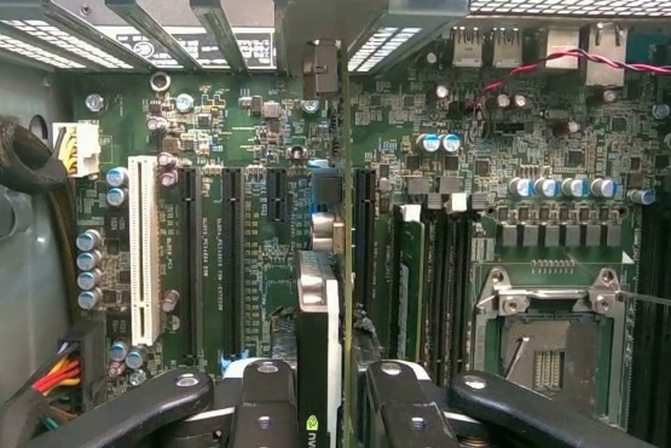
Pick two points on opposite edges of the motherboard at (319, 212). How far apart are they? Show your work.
True size ≈ 27.4 cm
Opposite edges: (78, 199), (639, 231)
Apparent size = √((639 - 78)² + (231 - 199)²) = 562 px
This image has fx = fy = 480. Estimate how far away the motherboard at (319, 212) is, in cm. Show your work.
Depth = focal length × true size / apparent size = 480 × 27.4 / 562 = 23.4 cm
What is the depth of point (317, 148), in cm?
22.6
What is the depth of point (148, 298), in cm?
21.5
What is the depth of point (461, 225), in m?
0.23
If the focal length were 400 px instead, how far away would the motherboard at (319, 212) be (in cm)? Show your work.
Depth = focal length × true size / apparent size = 400 × 27.4 / 562 = 19.5 cm
